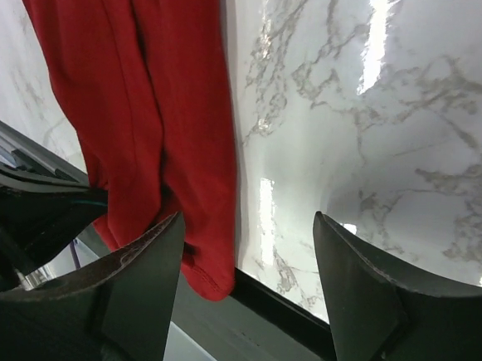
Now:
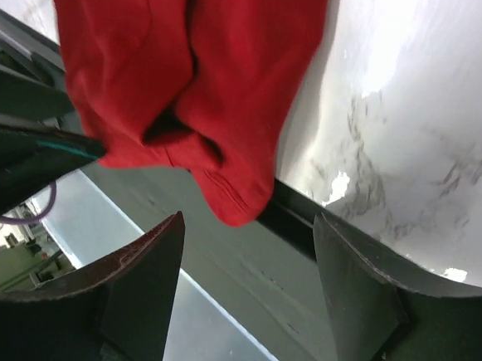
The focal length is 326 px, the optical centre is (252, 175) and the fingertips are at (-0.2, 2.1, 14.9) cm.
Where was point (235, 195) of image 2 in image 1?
[211, 280]
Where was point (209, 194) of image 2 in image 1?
[192, 281]
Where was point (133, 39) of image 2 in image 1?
[126, 181]
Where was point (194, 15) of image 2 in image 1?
[165, 166]
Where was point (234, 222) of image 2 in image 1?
[214, 298]
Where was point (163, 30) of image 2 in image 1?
[145, 178]
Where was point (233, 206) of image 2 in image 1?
[210, 287]
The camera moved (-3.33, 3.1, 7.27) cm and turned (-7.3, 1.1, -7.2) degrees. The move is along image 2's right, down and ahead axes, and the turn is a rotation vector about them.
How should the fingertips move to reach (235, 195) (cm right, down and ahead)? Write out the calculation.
In image 1: (211, 280)
Lens distortion: small
Without the rotation = (211, 280) rotated by (7.3, -1.1, 7.2) degrees = (196, 230)
Parallax in x = 196 - 235 = -39 px
Pixels from centre = 196 - 252 = -56 px
Depth = (focal length * move right - pixels from centre * move ahead) / parallax = (326 * (-3.33) - (-56) * 7.27) / (-39) = (-1085.58 - (-407.12)) / (-39) = -678.46 / (-39) = 17.4 cm
Right of the camera = (x - centre x) * depth / focal length = (235 - 252) * 17.4 / 326 = -0.9 cm
Down from the camera = (y - centre y) * depth / focal length = (195 - 175) * 17.4 / 326 = 1.1 cm
Offset = (right, down, depth) - fingertips = (-0.9, 1.1, 17.4) - (-0.2, 2.1, 14.9) = (-0.7, -1.0, 2.5) cm
If I closed now, would that point be between the fingertips? no
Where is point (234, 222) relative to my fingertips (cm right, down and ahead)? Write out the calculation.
In image 1: (214, 298)
Lens distortion: small
Without the rotation = (214, 298) rotated by (7.3, -1.1, 7.2) degrees = (197, 247)
Parallax in x = 197 - 234 = -37 px
Pixels from centre = 197 - 252 = -55 px
Depth = (focal length * move right - pixels from centre * move ahead) / parallax = (326 * (-3.33) - (-55) * 7.27) / (-37) = (-1085.58 - (-399.85)) / (-37) = -685.73 / (-37) = 18.5 cm
Right of the camera = (x - centre x) * depth / focal length = (234 - 252) * 18.5 / 326 = -1.0 cm
Down from the camera = (y - centre y) * depth / focal length = (222 - 175) * 18.5 / 326 = 2.7 cm
Offset = (right, down, depth) - fingertips = (-1.0, 2.7, 18.5) - (-0.2, 2.1, 14.9) = (-0.8, 0.6, 3.6) cm
If I closed now, would that point be between the fingertips? no
